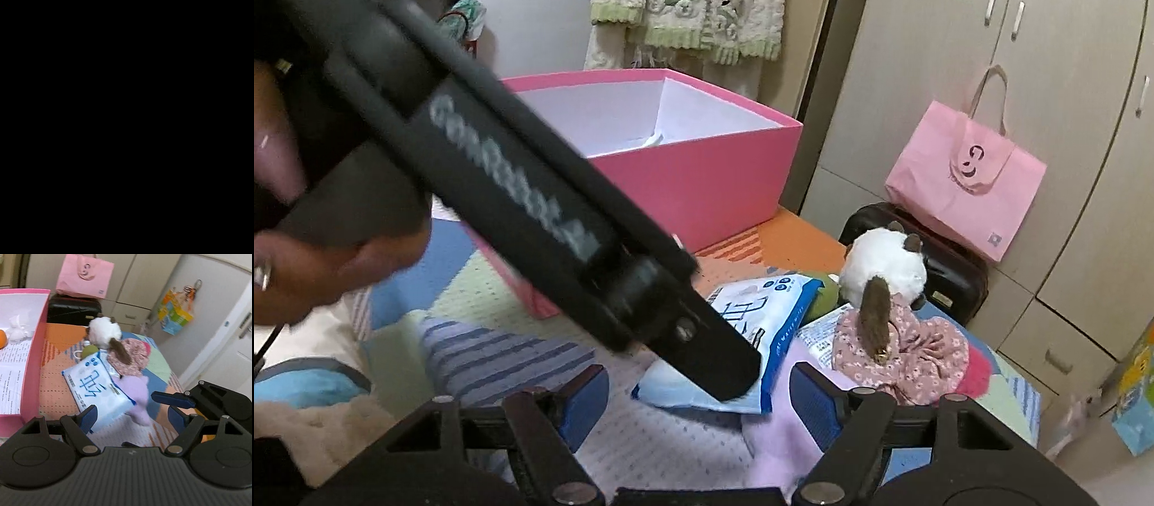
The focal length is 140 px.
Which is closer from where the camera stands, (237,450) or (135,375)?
(237,450)

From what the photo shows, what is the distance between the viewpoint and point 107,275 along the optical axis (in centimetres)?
71.5

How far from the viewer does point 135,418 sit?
25.3 centimetres

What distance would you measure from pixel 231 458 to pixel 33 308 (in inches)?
15.15

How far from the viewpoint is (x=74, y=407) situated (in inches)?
9.14

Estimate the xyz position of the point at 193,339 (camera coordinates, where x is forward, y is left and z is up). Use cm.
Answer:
(78.0, -40.6, 24.1)

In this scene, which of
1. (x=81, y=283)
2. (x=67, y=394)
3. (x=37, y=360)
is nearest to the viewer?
(x=37, y=360)

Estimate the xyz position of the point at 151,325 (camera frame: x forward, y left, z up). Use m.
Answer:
(1.199, -0.217, 0.483)

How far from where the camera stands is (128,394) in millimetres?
251

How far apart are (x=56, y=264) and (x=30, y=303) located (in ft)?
2.299

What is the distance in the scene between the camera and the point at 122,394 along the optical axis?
8.85 inches

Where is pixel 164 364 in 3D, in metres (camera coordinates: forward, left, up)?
(0.415, -0.112, 0.045)

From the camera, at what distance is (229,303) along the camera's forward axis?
1.753 feet

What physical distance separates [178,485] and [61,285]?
0.926 meters

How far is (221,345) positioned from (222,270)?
1.563 ft

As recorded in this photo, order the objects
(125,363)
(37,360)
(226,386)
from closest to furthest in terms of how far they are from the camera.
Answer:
(37,360), (125,363), (226,386)

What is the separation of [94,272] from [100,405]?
832mm

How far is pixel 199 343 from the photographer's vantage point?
0.741m

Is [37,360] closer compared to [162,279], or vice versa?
[37,360]

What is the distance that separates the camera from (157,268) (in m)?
0.834

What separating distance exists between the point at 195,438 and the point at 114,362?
0.784 feet

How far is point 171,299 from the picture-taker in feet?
2.652
